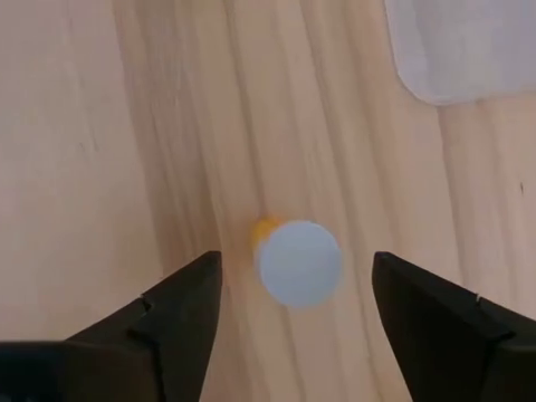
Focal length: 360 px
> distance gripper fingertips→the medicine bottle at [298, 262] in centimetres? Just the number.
0.2
